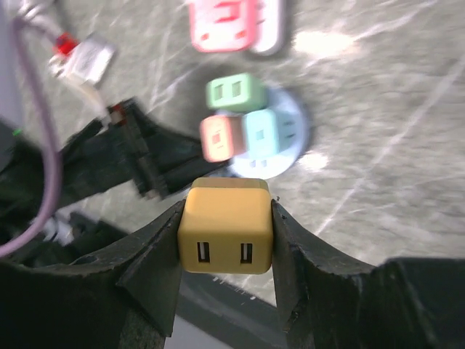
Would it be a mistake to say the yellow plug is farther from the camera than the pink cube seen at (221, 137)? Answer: yes
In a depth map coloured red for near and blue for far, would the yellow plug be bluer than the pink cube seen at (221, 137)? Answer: no
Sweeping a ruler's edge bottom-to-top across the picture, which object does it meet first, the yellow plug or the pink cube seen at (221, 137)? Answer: the yellow plug
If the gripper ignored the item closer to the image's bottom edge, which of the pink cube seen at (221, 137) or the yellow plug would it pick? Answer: the pink cube
